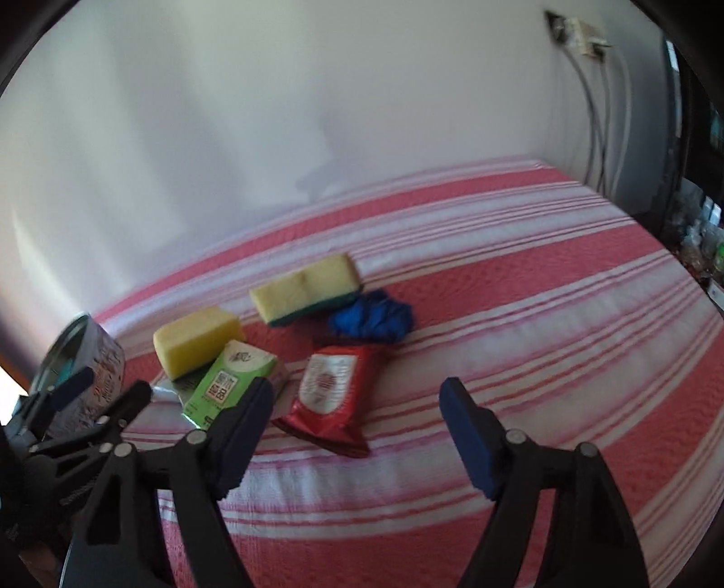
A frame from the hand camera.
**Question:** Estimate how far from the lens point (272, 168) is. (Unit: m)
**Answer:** About 0.340 m from the camera.

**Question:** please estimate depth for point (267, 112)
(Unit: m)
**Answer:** 0.283 m from the camera.

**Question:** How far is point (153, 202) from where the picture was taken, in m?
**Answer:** Looks like 0.326 m.

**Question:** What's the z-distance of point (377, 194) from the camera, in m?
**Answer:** I'd say 0.350 m.

